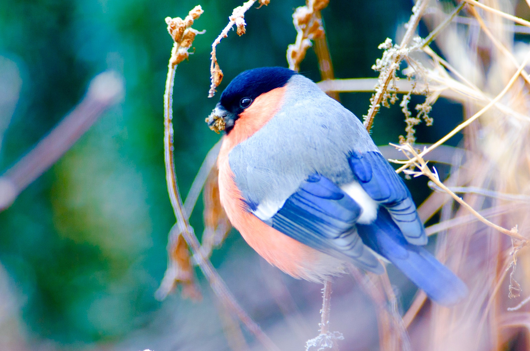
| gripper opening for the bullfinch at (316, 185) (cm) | 7 |
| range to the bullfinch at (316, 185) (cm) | 24 |
